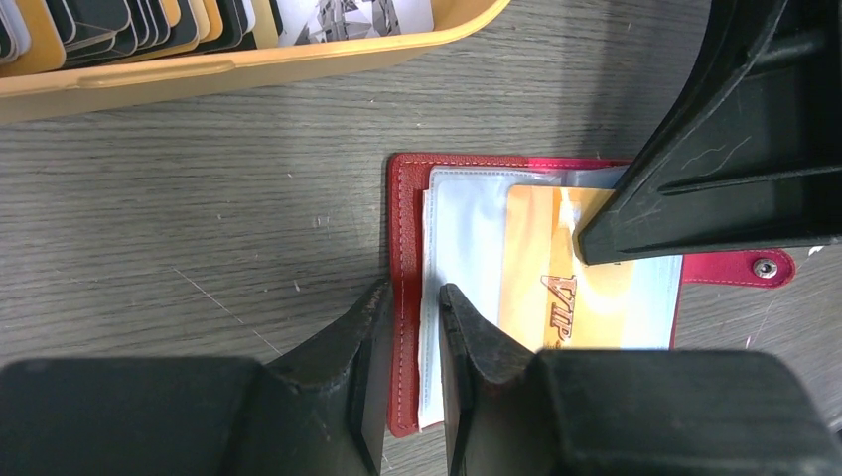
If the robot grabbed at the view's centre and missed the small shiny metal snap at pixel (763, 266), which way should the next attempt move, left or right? right
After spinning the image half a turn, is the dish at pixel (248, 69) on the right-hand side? yes
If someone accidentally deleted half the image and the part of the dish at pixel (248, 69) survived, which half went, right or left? right
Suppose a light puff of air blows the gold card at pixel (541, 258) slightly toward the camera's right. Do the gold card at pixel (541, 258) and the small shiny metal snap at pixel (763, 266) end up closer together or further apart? closer together
